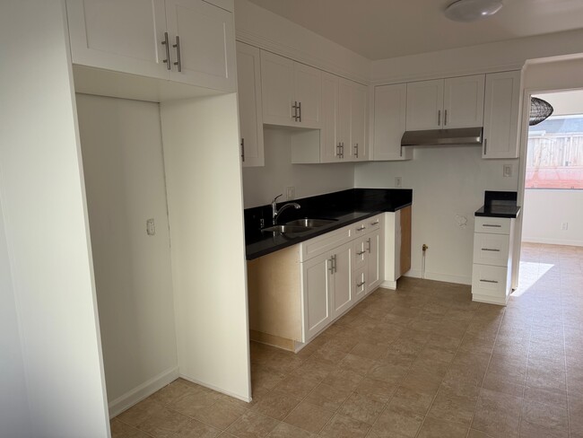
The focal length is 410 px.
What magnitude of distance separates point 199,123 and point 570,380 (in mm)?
2815

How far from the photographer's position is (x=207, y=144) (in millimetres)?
2332

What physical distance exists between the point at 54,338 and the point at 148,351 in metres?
0.80

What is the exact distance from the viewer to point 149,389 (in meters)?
2.56

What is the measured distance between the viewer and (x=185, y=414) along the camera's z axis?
93.0 inches

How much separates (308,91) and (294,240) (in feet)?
4.40

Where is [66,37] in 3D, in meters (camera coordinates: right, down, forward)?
(-0.78, -0.63, 1.43)

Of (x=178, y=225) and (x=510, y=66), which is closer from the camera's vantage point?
(x=178, y=225)

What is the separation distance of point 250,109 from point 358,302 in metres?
2.11

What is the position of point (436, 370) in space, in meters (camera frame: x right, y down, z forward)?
(0.99, 1.03, 2.79)

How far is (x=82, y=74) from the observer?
163 centimetres

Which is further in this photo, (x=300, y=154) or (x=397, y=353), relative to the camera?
(x=300, y=154)

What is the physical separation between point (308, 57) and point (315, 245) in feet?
5.11

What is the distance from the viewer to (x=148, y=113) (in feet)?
7.97

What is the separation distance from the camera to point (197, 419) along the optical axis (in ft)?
7.58

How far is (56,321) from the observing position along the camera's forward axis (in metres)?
1.78

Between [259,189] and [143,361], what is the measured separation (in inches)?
62.8

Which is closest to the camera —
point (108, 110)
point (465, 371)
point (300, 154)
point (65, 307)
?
point (65, 307)

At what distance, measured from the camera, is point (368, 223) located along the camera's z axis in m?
3.88

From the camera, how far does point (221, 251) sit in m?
2.38

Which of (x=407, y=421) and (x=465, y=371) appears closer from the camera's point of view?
(x=407, y=421)

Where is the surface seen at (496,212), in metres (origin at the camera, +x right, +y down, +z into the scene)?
(1.94, -0.06, 3.88)

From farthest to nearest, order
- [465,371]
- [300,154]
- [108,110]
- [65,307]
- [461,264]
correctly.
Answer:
[461,264] → [300,154] → [465,371] → [108,110] → [65,307]
